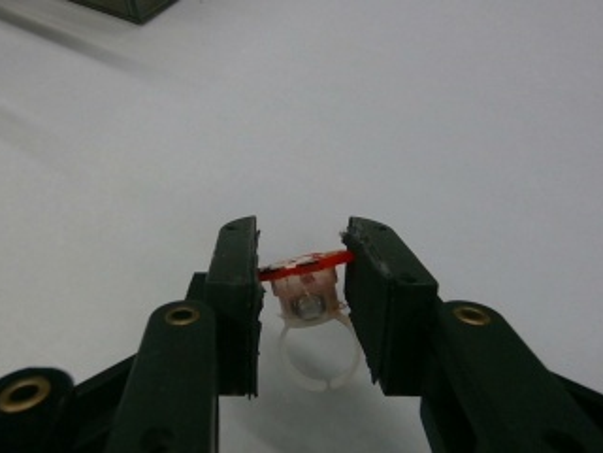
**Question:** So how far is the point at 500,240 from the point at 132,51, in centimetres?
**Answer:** About 21.1 centimeters apart.

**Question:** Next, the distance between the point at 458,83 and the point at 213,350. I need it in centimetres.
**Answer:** 20.3 centimeters

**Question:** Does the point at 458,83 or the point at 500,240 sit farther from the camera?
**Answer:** The more distant is the point at 458,83.

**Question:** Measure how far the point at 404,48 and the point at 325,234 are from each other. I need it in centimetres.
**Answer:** Looks like 13.8 centimeters.

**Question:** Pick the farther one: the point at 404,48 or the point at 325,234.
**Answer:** The point at 404,48, I'd say.

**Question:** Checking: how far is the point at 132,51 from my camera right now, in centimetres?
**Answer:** Estimated at 22.7 centimeters.

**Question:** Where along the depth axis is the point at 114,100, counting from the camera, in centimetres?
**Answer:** Maybe 20.0 centimeters.

